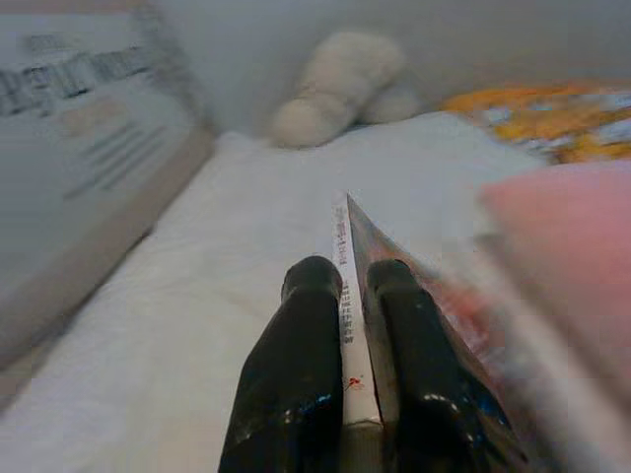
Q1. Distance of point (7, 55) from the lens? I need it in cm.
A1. 56.7 centimeters

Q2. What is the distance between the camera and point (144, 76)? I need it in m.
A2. 0.910 meters

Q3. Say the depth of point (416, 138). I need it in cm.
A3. 97.7 centimeters

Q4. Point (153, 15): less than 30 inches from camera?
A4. no

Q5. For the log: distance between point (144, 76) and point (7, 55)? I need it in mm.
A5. 362 millimeters

